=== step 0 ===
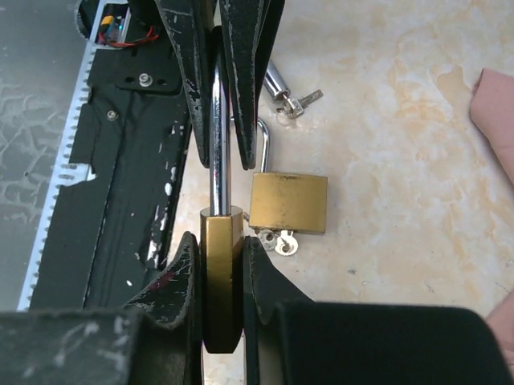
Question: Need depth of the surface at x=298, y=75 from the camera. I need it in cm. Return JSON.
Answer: {"answer_cm": 34.9}

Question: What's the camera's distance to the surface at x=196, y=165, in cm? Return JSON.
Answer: {"answer_cm": 33.7}

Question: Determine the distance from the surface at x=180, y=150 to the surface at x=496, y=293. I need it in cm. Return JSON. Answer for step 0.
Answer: {"answer_cm": 30.2}

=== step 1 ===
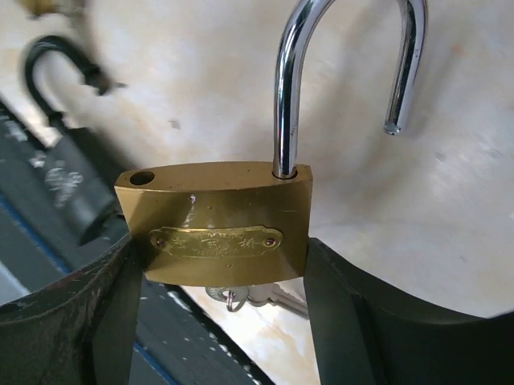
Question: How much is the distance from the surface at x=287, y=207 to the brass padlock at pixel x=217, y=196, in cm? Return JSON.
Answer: {"answer_cm": 2.5}

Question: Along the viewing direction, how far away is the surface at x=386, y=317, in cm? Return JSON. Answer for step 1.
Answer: {"answer_cm": 6.9}

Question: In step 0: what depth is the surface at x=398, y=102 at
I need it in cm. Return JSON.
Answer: {"answer_cm": 33.4}

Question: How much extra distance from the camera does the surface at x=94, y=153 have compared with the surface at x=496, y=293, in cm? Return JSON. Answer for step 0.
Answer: {"answer_cm": 5.0}

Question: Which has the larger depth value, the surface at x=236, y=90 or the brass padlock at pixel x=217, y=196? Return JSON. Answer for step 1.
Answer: {"answer": "surface at x=236, y=90"}

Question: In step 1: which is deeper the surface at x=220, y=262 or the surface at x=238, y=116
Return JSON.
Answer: {"answer": "surface at x=238, y=116"}

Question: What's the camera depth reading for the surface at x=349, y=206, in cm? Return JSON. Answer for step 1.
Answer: {"answer_cm": 16.1}

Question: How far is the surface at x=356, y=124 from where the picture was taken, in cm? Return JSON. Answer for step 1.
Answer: {"answer_cm": 14.9}

